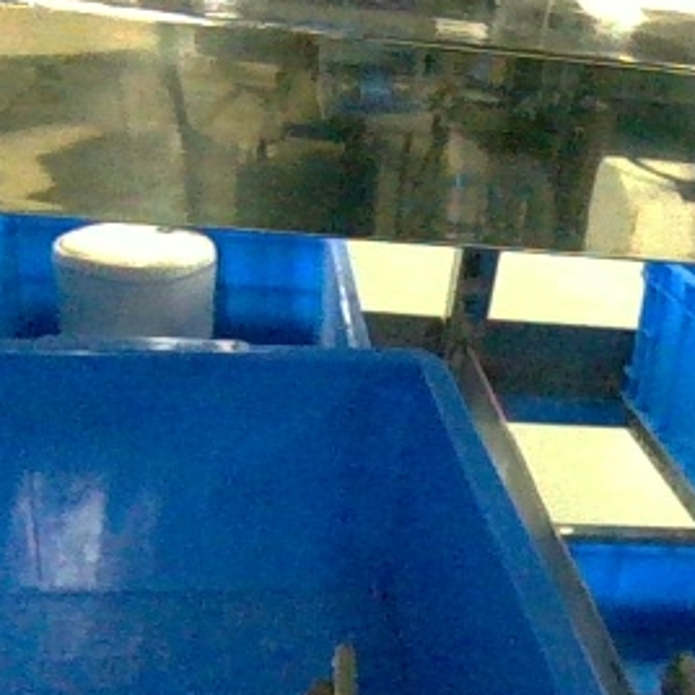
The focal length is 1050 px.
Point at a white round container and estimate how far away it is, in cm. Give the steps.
Position in the image: (128, 281)
Edges: (58, 281), (213, 281)
Apparent size = 213 − 58 = 155 px
Actual size ≈ 13.3 cm
Depth = focal length × actual size ÷ apparent size = 1050 × 13.3 ÷ 155 = 90.1 cm
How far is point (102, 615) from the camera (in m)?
0.652
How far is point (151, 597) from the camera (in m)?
0.670
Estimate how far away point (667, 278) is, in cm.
98.6
